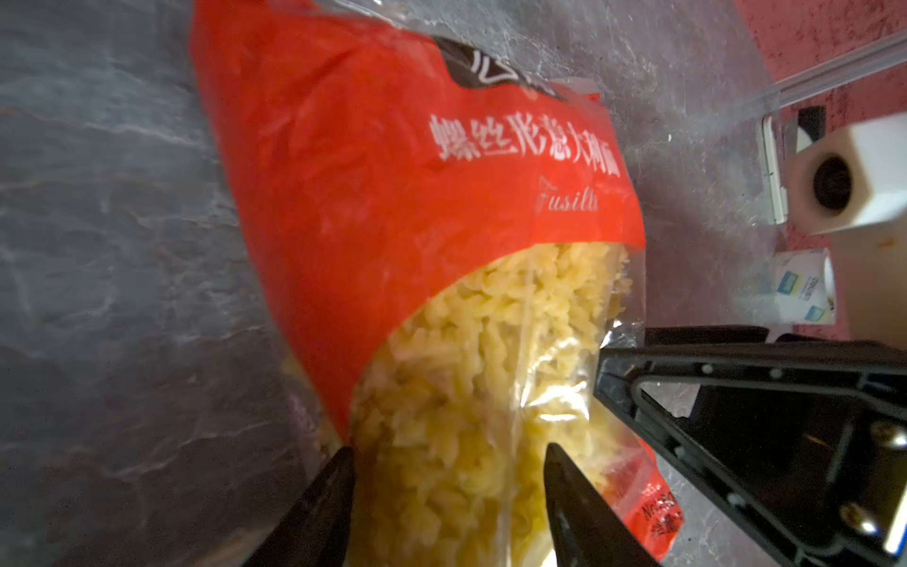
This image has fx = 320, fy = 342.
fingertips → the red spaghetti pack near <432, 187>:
0.074 m
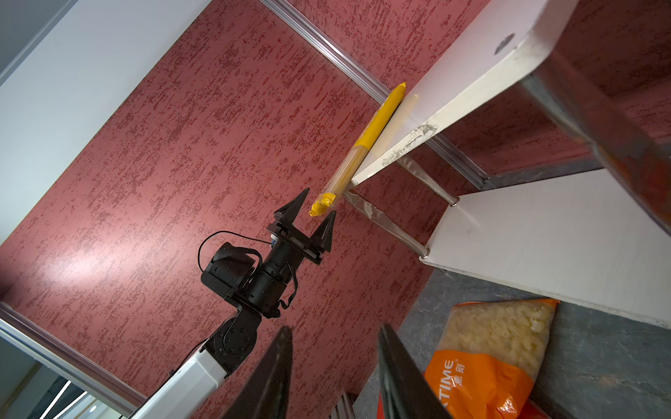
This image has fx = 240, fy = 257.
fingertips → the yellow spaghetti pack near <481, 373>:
0.343 m
